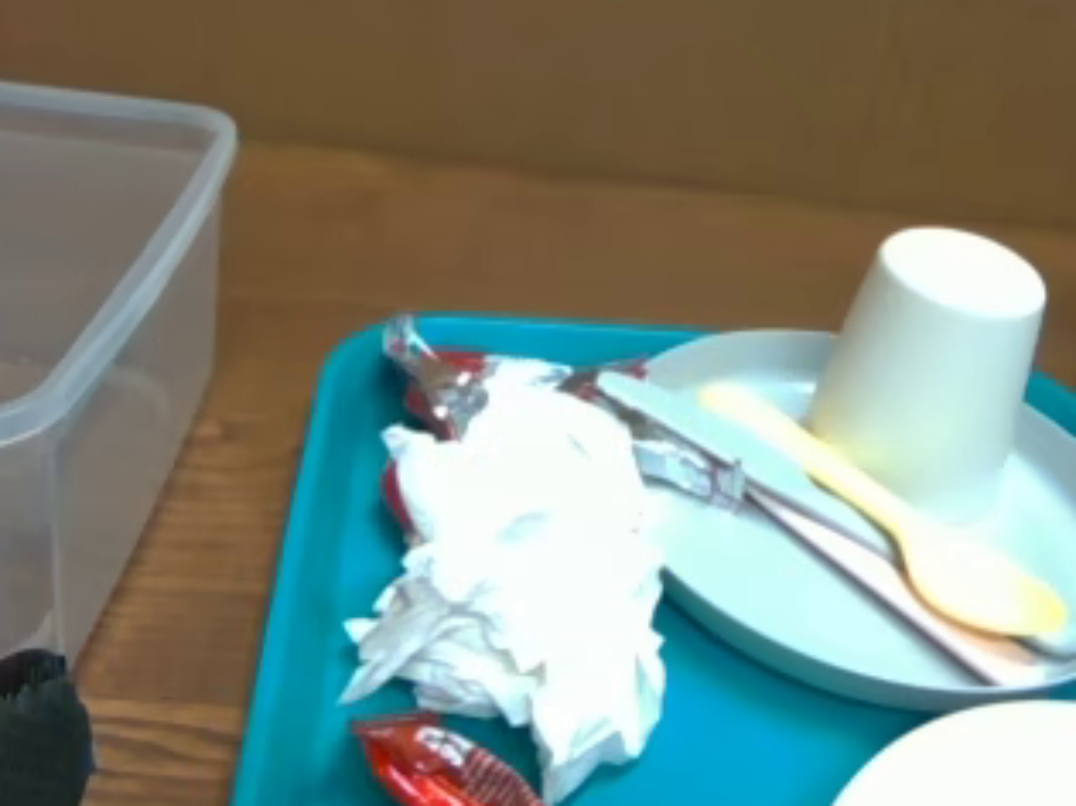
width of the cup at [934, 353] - 6.2cm
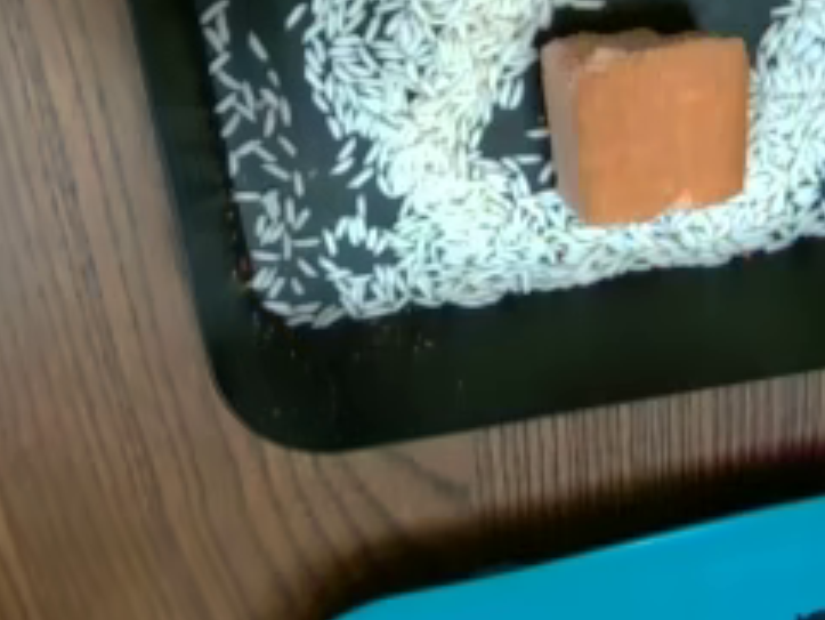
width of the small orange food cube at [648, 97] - 3.9cm
